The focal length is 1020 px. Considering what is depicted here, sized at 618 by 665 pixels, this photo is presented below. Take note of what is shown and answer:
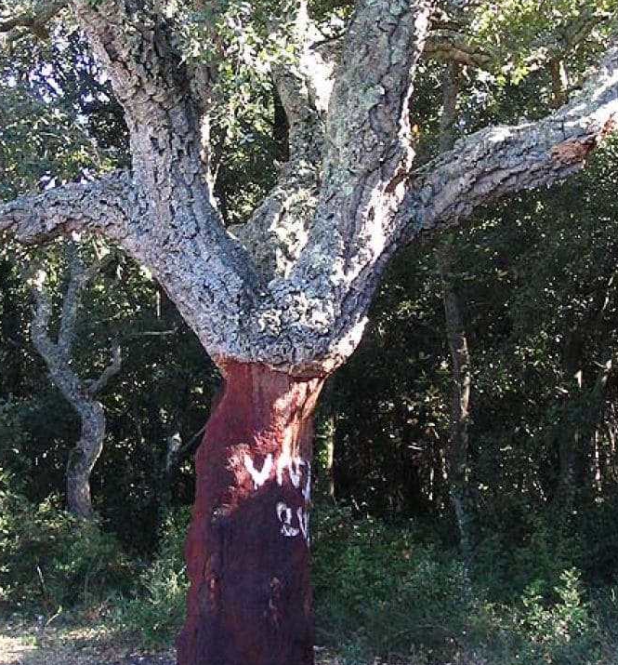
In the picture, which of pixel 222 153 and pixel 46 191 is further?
pixel 222 153

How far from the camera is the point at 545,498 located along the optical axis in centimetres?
1194

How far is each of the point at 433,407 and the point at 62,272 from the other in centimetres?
551

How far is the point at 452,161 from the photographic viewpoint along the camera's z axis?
6.86 metres

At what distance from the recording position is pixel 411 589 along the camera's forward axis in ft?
25.6

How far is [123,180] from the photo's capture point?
7040 millimetres

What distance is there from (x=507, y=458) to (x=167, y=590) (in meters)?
4.88

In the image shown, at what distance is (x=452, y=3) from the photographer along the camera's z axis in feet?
33.2

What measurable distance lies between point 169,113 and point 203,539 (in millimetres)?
2788

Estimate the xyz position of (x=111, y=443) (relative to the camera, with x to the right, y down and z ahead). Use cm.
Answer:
(-294, 164, 1540)

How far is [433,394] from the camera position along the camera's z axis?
14.5 meters

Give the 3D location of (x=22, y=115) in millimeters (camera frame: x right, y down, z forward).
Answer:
(-2813, -2130, 10081)

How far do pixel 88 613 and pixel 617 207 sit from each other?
23.0ft

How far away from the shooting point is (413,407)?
14.7 m

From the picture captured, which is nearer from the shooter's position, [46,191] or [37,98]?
[46,191]

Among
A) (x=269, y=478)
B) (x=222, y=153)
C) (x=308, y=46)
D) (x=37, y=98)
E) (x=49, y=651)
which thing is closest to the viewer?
(x=269, y=478)

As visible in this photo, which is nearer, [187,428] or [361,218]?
[361,218]

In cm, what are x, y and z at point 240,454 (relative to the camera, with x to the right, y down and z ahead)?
(-42, 75, 634)

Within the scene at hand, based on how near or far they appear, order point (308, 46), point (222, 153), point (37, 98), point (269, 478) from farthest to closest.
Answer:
point (222, 153), point (37, 98), point (308, 46), point (269, 478)

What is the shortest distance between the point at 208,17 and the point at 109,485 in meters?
10.3

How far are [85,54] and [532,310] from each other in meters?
6.77

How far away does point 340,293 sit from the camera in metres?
6.42

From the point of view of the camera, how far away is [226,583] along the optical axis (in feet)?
20.3
